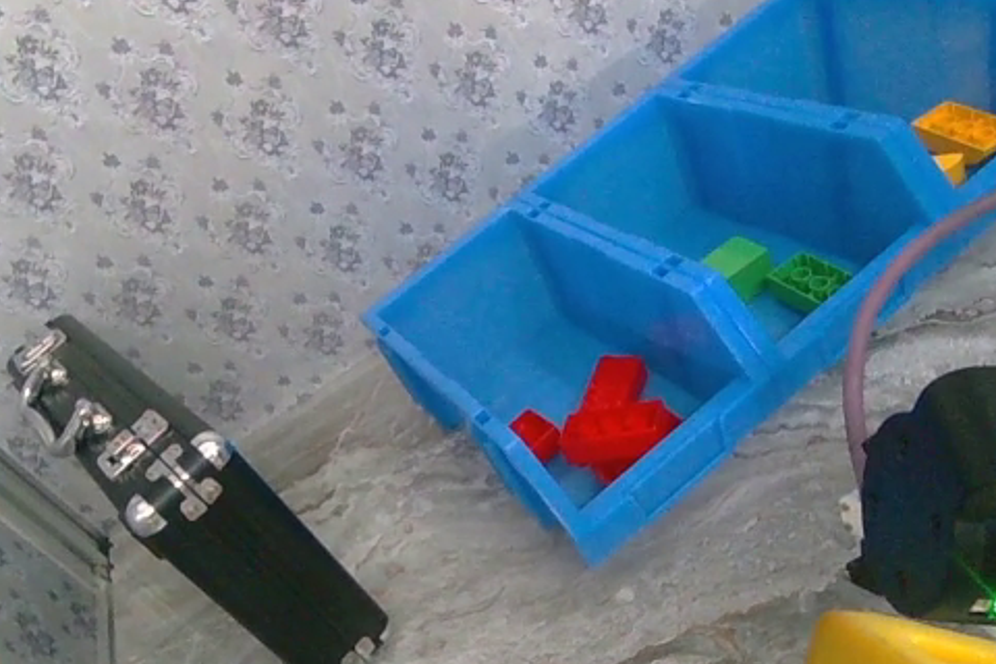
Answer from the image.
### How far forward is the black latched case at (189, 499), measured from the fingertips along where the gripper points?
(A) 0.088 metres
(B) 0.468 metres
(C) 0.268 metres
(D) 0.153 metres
C

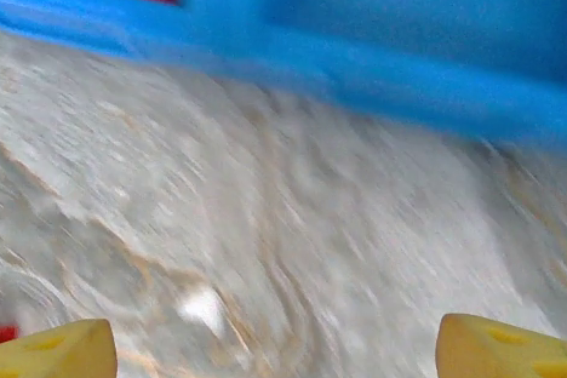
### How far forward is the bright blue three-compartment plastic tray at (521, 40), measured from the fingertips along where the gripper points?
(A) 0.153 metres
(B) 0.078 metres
A

